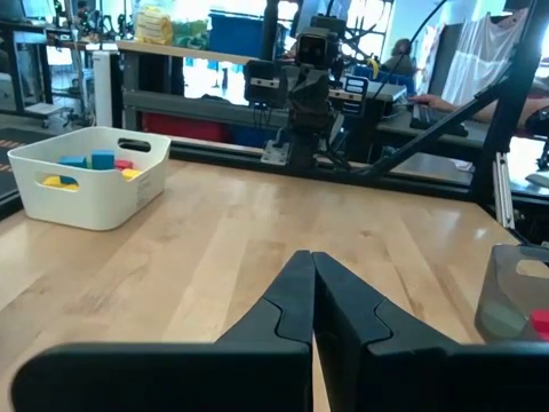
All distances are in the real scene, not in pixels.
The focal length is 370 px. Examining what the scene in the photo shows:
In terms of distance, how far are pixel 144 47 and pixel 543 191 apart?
2.258 m

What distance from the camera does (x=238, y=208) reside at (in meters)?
0.570

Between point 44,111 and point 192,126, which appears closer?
point 192,126

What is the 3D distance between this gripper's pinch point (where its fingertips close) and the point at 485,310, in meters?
0.327

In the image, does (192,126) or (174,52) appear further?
(192,126)

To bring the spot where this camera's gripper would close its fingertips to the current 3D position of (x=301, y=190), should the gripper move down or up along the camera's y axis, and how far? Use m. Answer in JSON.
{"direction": "up", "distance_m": 0.048}

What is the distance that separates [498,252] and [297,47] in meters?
0.389

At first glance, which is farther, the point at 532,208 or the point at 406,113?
the point at 406,113

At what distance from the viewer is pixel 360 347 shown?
60 mm

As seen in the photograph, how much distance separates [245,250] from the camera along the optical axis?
1.504 ft

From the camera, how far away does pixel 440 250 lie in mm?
524

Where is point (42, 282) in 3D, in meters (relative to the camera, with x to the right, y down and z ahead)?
(-0.225, 0.074, 0.356)

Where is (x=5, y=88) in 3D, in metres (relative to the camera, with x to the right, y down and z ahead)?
(-3.203, -1.394, 4.383)

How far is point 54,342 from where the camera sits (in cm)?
29.1

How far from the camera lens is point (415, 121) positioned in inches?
43.25

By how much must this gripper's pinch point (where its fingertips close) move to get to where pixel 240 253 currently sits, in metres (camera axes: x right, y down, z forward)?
(-0.051, 0.038, 0.342)

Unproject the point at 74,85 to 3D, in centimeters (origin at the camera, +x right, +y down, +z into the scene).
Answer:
(-245.1, -148.2, 453.9)

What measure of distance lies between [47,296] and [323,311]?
0.340 m

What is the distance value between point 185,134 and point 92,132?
6.569 ft

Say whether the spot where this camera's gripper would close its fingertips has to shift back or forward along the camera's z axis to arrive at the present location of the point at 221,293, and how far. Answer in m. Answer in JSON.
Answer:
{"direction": "forward", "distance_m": 0.266}

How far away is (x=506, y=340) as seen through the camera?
32.2cm

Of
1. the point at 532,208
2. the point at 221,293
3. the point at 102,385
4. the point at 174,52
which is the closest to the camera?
the point at 102,385

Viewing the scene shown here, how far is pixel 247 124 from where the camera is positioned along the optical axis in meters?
2.273

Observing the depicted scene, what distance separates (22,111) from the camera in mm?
4224

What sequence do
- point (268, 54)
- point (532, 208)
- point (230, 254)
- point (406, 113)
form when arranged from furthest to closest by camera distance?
1. point (406, 113)
2. point (268, 54)
3. point (532, 208)
4. point (230, 254)

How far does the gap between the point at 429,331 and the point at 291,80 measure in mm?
519

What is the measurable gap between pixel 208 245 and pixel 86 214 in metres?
0.151
